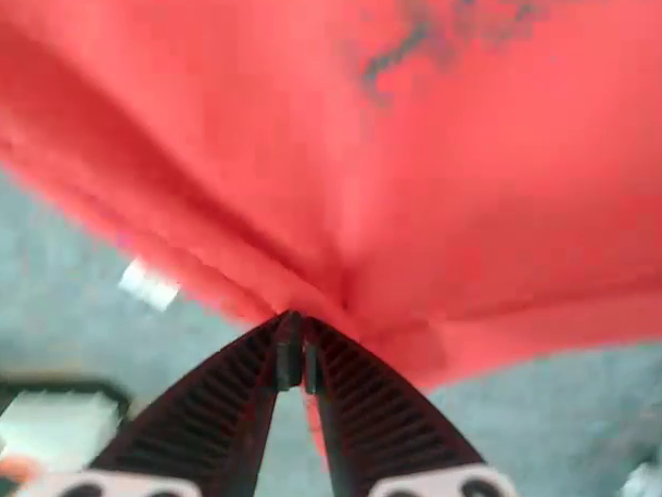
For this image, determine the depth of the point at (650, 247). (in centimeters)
11 cm.
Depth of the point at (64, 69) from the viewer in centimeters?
12 cm.
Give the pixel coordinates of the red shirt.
(434, 150)
